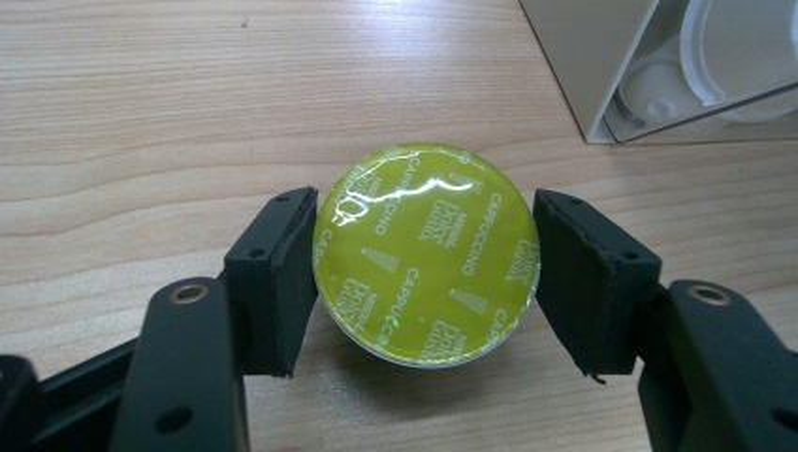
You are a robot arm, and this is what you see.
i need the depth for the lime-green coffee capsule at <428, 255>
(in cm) Roughly 8.6 centimetres.
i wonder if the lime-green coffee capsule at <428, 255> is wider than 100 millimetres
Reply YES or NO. NO.
